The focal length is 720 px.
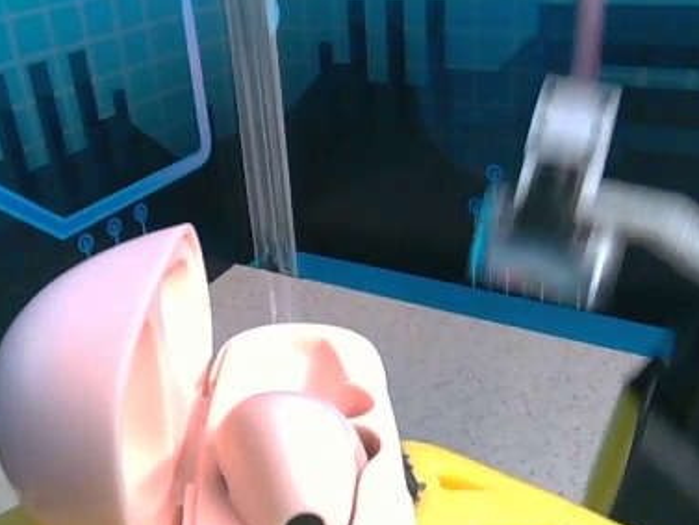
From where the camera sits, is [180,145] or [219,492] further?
[180,145]

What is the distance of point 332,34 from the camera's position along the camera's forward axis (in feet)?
2.455

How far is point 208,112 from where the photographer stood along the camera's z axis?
0.768 m

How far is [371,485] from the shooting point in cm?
6.6

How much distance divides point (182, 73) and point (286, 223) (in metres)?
0.234

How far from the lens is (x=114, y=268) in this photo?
0.069m

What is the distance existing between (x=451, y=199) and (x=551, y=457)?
301 mm

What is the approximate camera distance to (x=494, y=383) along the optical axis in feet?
2.122

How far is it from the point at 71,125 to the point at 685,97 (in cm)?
52.6

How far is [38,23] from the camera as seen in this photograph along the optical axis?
56.3 cm

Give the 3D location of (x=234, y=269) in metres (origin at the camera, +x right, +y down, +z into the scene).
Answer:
(-0.138, 0.008, 0.856)

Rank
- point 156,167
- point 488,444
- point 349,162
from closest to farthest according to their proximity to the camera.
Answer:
point 488,444 → point 156,167 → point 349,162

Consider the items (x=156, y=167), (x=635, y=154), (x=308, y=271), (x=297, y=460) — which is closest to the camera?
(x=297, y=460)

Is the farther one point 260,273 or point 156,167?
point 260,273

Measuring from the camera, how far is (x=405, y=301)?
79.4 centimetres

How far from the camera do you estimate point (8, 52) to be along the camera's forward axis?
0.545m

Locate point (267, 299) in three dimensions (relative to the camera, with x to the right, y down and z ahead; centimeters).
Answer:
(-9.0, 4.0, 79.1)

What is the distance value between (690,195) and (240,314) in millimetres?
445

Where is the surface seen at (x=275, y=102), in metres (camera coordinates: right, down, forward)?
(-0.084, -0.181, 0.806)

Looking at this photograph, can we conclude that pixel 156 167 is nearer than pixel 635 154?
No

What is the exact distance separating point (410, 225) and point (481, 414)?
265 mm

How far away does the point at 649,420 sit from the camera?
16.5cm
